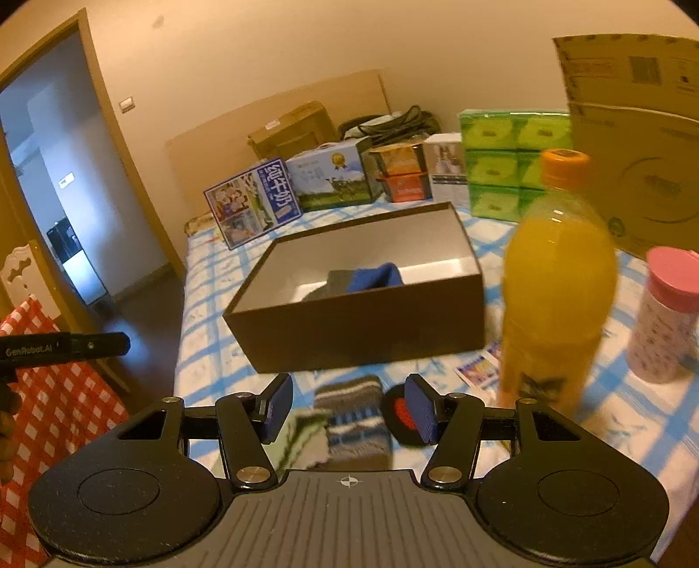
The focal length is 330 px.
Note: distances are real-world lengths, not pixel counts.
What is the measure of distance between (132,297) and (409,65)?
3040mm

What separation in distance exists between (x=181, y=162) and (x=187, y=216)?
317 millimetres

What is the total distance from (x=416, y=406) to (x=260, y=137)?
1.667m

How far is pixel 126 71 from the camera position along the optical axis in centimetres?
114.6

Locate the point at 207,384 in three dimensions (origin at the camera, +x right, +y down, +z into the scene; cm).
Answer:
(-23.9, 14.0, 49.9)

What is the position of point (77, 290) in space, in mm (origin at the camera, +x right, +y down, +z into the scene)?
(-2747, -107, 2441)

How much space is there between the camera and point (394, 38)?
4.447 ft

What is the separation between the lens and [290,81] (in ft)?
5.101

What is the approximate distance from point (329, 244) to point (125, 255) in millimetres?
2848

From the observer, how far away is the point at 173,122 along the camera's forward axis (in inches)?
55.62

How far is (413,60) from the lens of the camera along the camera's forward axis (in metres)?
1.362

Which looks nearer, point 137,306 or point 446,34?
point 446,34

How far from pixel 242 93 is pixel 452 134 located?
1.356m

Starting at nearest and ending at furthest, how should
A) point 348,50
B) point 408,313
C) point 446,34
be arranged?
point 408,313, point 446,34, point 348,50

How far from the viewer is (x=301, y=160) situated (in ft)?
3.310

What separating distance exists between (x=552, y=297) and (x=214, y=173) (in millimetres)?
1792

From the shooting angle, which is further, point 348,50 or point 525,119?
point 348,50

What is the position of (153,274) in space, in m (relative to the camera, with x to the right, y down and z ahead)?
(-1.873, -0.256, 2.715)

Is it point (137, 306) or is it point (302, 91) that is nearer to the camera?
point (302, 91)

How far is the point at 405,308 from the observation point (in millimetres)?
376

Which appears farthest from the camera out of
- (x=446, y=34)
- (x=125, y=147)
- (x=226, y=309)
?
(x=125, y=147)

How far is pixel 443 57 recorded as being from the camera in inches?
46.61

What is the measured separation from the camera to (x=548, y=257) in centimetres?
16.7
